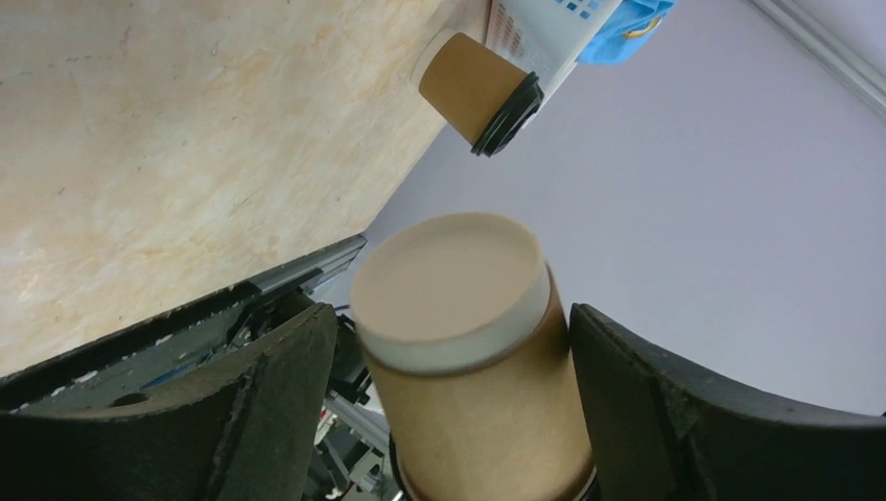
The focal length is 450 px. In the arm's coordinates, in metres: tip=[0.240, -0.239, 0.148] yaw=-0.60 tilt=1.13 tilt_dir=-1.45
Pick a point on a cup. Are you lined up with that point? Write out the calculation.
Cup: pixel (457, 307)
Spot straight below the gripper: (385, 262)
Gap right in the picture ≈ 0.005 m
Gap up in the picture ≈ 0.024 m (as if seen from straight overhead; perspective puts the point's pixel below the landing spot)
Picture right, in the arm's axes = (cos(yaw), sin(yaw)) = (cos(-0.60), sin(-0.60)) = (0.825, -0.565)
Picture up, in the arm's axes = (-sin(yaw), cos(yaw)) = (0.565, 0.825)
Move = gap right × picture right + gap up × picture up = 0.005 × (0.825, -0.565) + 0.024 × (0.565, 0.825) = (0.018, 0.017) m
Target = tip + move = (0.240, -0.239) + (0.018, 0.017) = (0.258, -0.222) m
Distance to move = √(0.018² + 0.017²) = 0.025 m
Lined up (within 0.02 m)? 0.025 ≥ 0.02, so no
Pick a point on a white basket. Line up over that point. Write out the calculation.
White basket: pixel (539, 30)
Spot straight below the gripper: (385, 262)
Gap right in the picture ≈ 0.211 m
Gap up in the picture ≈ -0.258 m (as if seen from straight overhead; perspective puts the point's pixel above the landing spot)
Picture right, in the arm's axes = (cos(yaw), sin(yaw)) = (cos(-0.60), sin(-0.60)) = (0.825, -0.565)
Picture up, in the arm's axes = (-sin(yaw), cos(yaw)) = (0.565, 0.825)
Move = gap right × picture right + gap up × picture up = 0.211 × (0.825, -0.565) + (-0.258) × (0.565, 0.825) = (0.028, -0.332) m
Target = tip + move = (0.240, -0.239) + (0.028, -0.332) = (0.268, -0.571) m
Distance to move = √(0.028² + (-0.332)²) = 0.333 m
Lined up before moving (within 0.02 m)? 0.333 ≥ 0.02, so no
